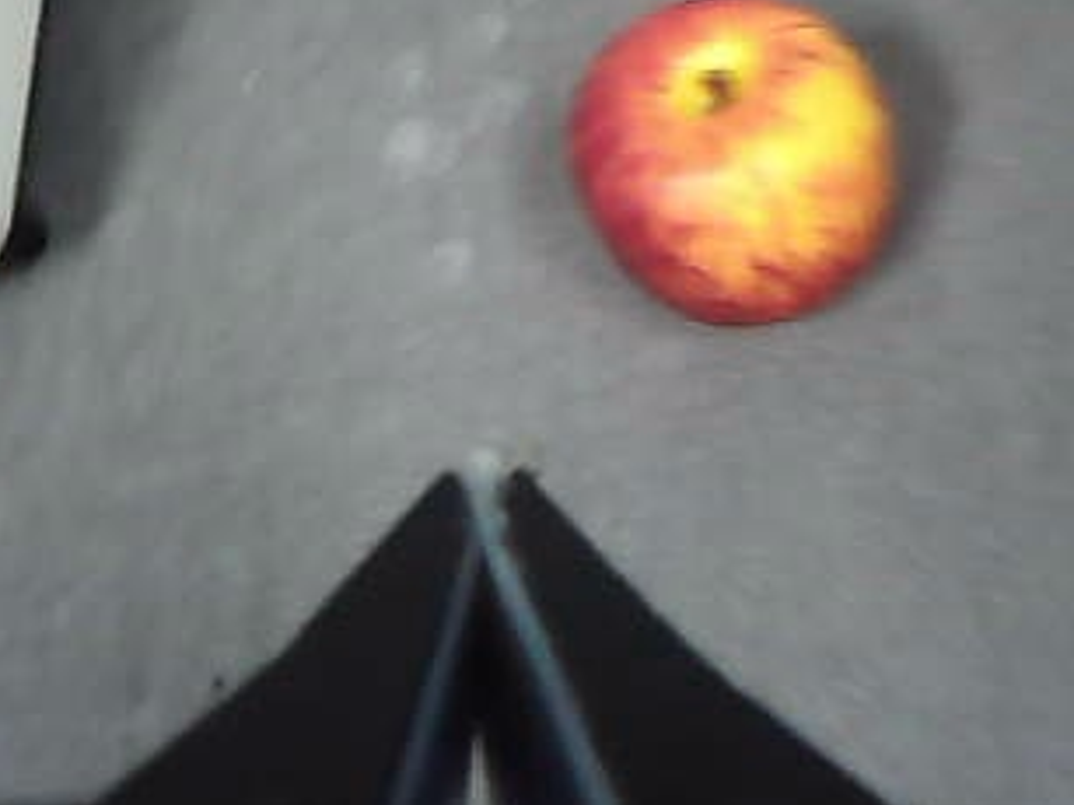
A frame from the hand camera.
How wide is the apple located at (732, 152) from the gripper's point of view? In centimetres, please. Round it. Number only.

7

